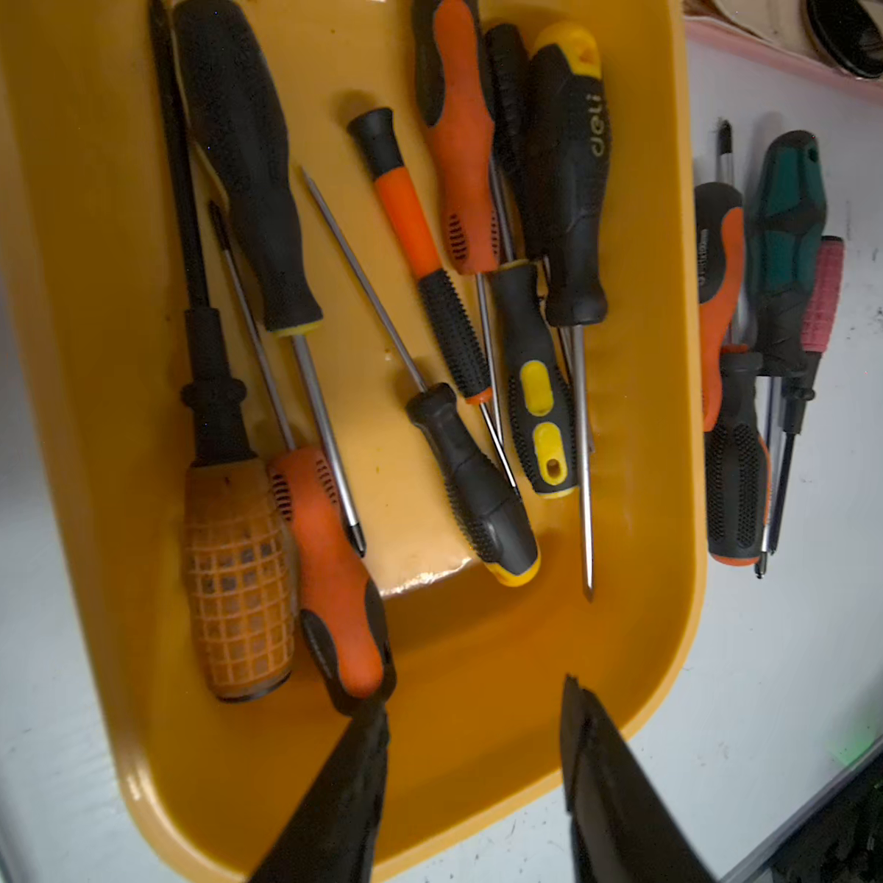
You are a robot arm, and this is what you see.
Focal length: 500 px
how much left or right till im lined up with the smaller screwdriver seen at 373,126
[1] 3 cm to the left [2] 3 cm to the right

1

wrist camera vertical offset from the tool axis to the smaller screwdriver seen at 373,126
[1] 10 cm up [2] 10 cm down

1

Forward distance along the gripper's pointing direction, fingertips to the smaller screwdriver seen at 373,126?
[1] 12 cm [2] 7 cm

1

